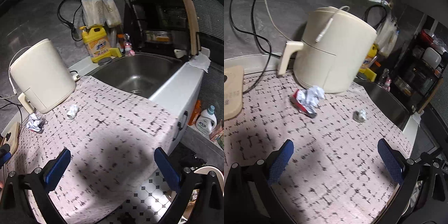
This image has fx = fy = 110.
Q1. In terms of depth, which comes first from the camera: the small crumpled white wad at (x=359, y=115) or the spot at (x=271, y=161)?
A1. The spot at (x=271, y=161) is in front.

Q2. Is the cream air fryer at (x=335, y=52) at a shallower depth than the spot at (x=281, y=34)? Write 1 for yes and 0 for no.
A2. 1

Q3. From the camera, how far is the spot at (x=280, y=123)?
A3. About 0.208 m from the camera.

Q4. What distance is there between the small crumpled white wad at (x=359, y=115) and the spot at (x=280, y=123)?
A4. I get 0.216 m.

